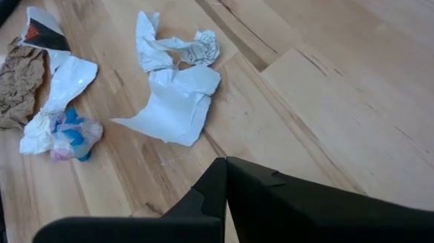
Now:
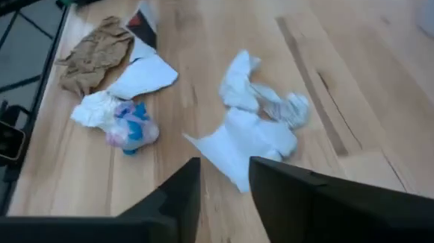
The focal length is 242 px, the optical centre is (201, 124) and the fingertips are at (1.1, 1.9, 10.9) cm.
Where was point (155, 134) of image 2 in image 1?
[97, 131]
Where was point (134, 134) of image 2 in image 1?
[75, 140]
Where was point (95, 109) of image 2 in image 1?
[38, 134]
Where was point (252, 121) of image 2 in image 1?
[170, 76]
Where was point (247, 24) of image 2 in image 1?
out of view
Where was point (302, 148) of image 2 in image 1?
[226, 79]
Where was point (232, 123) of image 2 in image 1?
[156, 87]
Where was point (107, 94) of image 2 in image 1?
[41, 115]
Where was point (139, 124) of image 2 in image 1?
[75, 129]
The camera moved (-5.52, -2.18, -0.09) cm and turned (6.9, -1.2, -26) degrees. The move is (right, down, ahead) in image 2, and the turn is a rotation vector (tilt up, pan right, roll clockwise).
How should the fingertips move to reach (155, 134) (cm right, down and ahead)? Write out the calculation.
In image 1: (97, 131)
Lens distortion: small
With the camera's turn undone = (97, 131) rotated by (-6.9, 1.2, 26) degrees = (104, 114)
Shift in x = 104 − 155 = -51 px
Pixels from centre = 104 − 201 = -97 px
Depth = (focal length × move right − pixels from centre × move ahead) / shift = (242 × (-5.52) − (-97) × (-0.09)) / (-51) = (-1335.84 − 8.73) / (-51) = -1344.57 / (-51) = 26.4 cm
Right of the camera ≈ -5.2 cm
Down from the camera ≈ 1.1 cm
From the fingertips = (right, down, depth) − fingertips = (-5.2, 1.1, 26.4) − (1.1, 1.9, 10.9) = (-6.3, -0.8, 15.5) cm
Is that point where the fingertips would close? no
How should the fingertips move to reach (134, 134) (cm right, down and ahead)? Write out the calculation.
In image 1: (75, 140)
Lens distortion: small
With the camera's turn undone = (75, 140) rotated by (-6.9, 1.2, 26) degrees = (80, 113)
Shift in x = 80 − 134 = -54 px
Pixels from centre = 80 − 201 = -121 px
Depth = (focal length × move right − pixels from centre × move ahead) / shift = (242 × (-5.52) − (-121) × (-0.09)) / (-54) = (-1335.84 − 10.89) / (-54) = -1346.73 / (-54) = 24.9 cm
Right of the camera = (x − centre x) × depth / focal length = (134 − 201) × 24.9 / 242 = -6.9 cm
Down from the camera = (y − centre y) × depth / focal length = (134 − 124) × 24.9 / 242 = 1.0 cm
From the fingertips = (right, down, depth) − fingertips = (-6.9, 1.0, 24.9) − (1.1, 1.9, 10.9) = (-8.0, -0.9, 14.0) cm
Is that point where the fingertips would close? no
